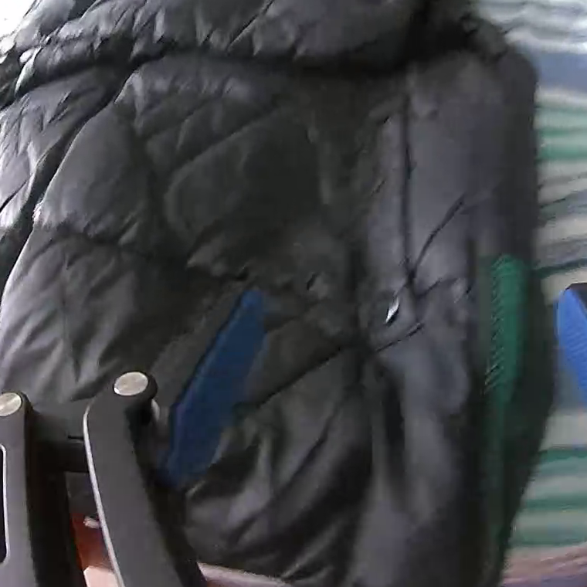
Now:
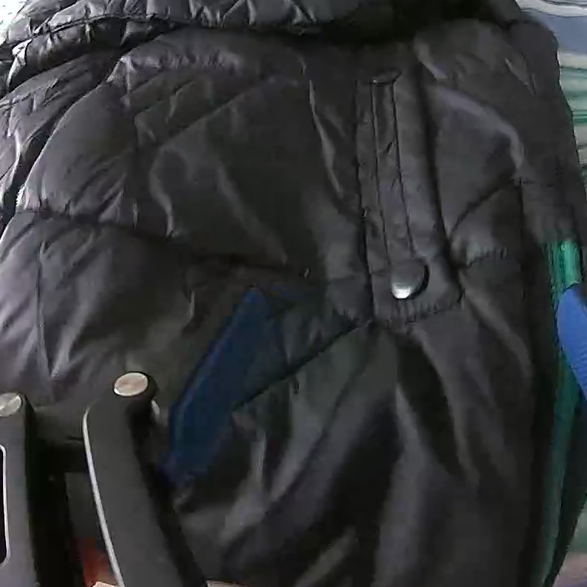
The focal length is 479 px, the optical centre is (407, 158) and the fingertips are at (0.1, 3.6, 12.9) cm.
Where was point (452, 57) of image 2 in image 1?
[440, 92]
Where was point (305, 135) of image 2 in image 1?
[306, 168]
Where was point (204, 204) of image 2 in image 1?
[214, 230]
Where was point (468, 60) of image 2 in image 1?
[454, 96]
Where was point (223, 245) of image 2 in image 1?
[230, 269]
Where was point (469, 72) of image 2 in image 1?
[455, 112]
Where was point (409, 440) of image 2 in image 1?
[389, 443]
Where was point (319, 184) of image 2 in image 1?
[317, 216]
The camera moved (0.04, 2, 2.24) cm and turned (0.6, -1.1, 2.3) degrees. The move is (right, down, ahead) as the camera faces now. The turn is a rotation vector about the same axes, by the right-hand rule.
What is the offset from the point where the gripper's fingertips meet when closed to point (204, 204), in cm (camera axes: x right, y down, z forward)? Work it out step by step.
In image 1: (214, 230)
Lens distortion: too large to triangulate
Depth: about 17.2 cm
Right of the camera: about -7.8 cm
Down from the camera: about 1.8 cm
From the fingertips = (right, down, depth) - fingertips = (-7.8, 1.8, 17.2) - (0.1, 3.6, 12.9) = (-7.9, -1.8, 4.3) cm
Between the fingers? no
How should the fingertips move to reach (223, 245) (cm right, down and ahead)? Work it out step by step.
In image 1: (230, 269)
Lens distortion: too large to triangulate
Depth: about 16.3 cm
Right of the camera: about -6.7 cm
Down from the camera: about 3.2 cm
From the fingertips = (right, down, depth) - fingertips = (-6.7, 3.2, 16.3) - (0.1, 3.6, 12.9) = (-6.8, -0.4, 3.4) cm
Between the fingers? no
